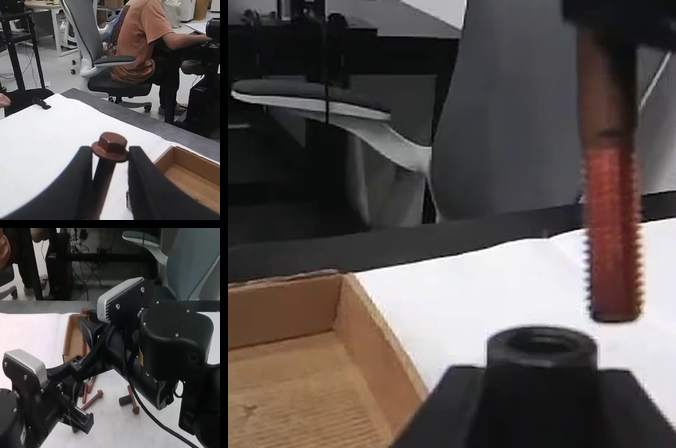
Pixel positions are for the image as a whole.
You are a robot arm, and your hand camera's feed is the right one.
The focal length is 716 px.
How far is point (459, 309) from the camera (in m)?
0.50
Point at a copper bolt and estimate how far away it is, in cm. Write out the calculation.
Pixel: (614, 252)
Endpoints: (606, 40), (614, 322)
Span in the image = sqrt((614 - 606)^2 + (322 - 40)^2) = 282 px
Real span: about 4.0 cm
Distance = focal length * real span / span in the image = 716 * 4.0 / 282 = 10.2 cm
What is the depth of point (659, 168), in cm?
104.7
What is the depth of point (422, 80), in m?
1.40
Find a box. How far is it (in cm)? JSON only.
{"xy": [378, 348], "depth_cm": 39.6}
